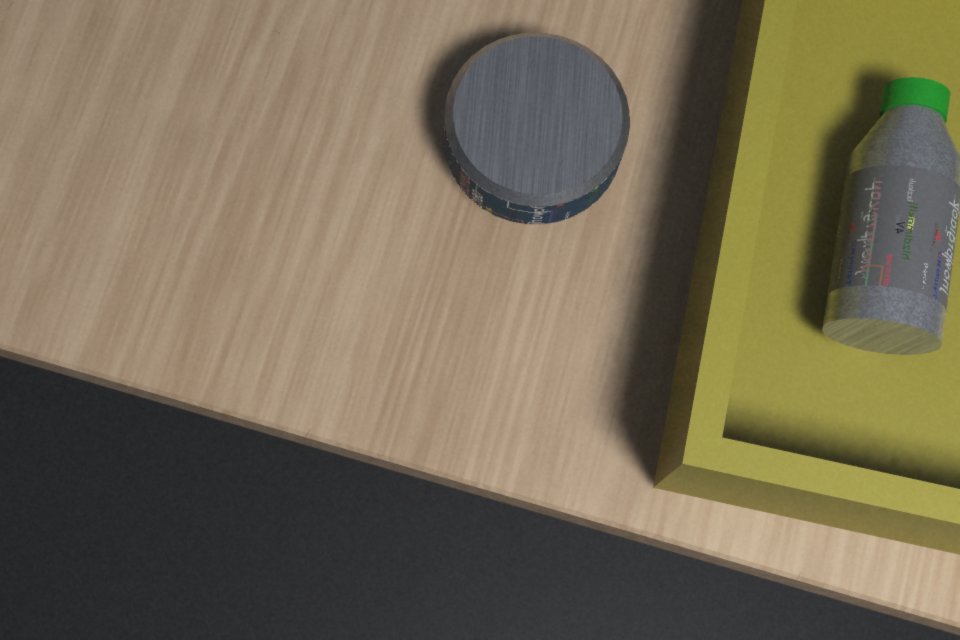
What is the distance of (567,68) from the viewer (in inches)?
24.32

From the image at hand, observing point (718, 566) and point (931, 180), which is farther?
point (718, 566)

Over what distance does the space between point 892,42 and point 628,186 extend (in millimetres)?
151

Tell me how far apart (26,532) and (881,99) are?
0.953 metres

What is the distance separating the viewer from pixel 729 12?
666 millimetres

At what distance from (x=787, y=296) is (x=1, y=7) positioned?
0.402 m

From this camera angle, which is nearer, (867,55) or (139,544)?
(867,55)

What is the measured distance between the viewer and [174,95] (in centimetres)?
64.6

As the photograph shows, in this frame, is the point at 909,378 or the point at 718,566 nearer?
the point at 909,378

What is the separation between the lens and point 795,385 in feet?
2.024

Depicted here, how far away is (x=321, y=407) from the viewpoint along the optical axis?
24.05 inches

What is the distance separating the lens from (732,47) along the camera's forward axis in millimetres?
661

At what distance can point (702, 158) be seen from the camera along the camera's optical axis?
25.44 inches

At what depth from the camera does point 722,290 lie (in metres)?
0.552

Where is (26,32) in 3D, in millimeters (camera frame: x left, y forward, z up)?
(219, 652, 139)

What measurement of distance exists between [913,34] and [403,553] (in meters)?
0.791

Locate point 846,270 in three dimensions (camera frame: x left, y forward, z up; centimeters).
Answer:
(-16.1, 59.2, 2.2)
